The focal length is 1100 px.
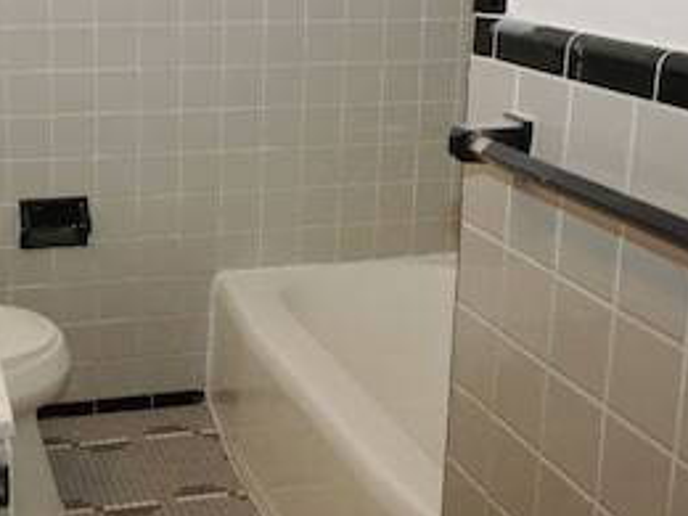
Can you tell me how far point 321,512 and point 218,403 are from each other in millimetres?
755

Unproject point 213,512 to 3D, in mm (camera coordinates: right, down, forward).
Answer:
(-300, 568, 2539)

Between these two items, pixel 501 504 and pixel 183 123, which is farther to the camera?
pixel 183 123

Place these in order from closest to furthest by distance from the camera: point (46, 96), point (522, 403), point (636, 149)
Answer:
point (636, 149) → point (522, 403) → point (46, 96)

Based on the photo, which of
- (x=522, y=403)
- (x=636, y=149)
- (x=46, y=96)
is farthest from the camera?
(x=46, y=96)

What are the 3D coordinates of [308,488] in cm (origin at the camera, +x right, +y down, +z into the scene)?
(-8, 46, 230)

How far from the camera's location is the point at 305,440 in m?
2.29

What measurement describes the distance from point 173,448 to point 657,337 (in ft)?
6.16

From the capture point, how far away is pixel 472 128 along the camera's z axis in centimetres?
126

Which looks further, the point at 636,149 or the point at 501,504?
the point at 501,504

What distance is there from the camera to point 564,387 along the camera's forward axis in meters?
1.25

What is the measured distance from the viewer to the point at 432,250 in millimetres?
3135

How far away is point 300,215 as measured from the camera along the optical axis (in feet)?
9.65

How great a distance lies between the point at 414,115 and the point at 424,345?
23.8 inches

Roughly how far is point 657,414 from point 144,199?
72.6 inches

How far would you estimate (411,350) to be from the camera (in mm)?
3002

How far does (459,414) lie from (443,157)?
5.47 feet

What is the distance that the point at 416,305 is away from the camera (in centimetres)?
303

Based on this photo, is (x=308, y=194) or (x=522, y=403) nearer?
(x=522, y=403)

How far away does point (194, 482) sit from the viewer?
265cm

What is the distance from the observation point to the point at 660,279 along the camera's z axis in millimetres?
1094

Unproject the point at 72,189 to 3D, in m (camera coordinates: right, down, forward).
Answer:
(-0.67, -0.17, 2.68)

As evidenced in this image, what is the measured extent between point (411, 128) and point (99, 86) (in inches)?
33.7
